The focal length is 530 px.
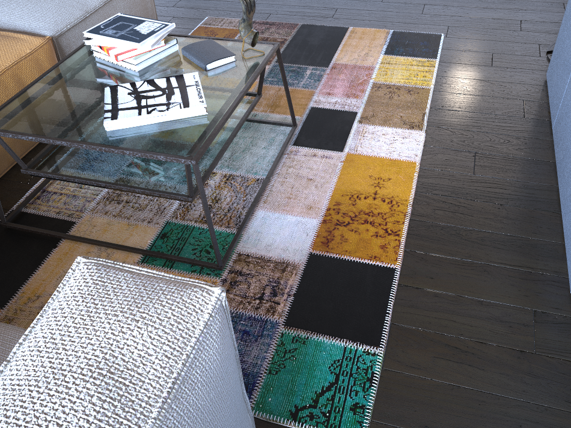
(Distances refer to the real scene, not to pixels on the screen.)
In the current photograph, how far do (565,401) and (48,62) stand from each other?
2217 mm

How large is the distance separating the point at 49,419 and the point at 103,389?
2.6 inches

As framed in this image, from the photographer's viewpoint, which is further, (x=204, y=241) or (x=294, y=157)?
(x=294, y=157)

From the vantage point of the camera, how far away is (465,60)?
8.78ft

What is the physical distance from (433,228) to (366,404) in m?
0.69

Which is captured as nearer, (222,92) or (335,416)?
(335,416)

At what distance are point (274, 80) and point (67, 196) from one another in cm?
114

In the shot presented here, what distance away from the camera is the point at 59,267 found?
173cm

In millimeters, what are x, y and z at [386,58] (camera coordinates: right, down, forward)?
(516, -792, 2713)

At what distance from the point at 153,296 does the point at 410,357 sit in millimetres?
875

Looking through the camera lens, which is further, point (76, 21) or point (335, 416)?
point (76, 21)

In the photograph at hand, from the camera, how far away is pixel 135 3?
2.82 metres

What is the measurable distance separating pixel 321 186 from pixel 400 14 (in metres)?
1.69

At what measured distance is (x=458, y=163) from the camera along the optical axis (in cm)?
205

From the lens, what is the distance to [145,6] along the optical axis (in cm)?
291

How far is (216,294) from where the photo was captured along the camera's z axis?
792 millimetres

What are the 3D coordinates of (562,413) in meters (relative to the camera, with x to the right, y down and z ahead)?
(0.67, 0.48, 1.30)

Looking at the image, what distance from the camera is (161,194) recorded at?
1.66 meters

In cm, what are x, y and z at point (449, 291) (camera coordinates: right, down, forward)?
(49, 23, 159)

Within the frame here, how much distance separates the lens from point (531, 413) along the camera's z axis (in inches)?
51.1

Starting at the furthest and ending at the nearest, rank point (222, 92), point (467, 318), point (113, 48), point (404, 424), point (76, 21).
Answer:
1. point (76, 21)
2. point (113, 48)
3. point (222, 92)
4. point (467, 318)
5. point (404, 424)

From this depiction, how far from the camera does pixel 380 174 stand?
2.01 m

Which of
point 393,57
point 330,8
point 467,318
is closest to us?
point 467,318
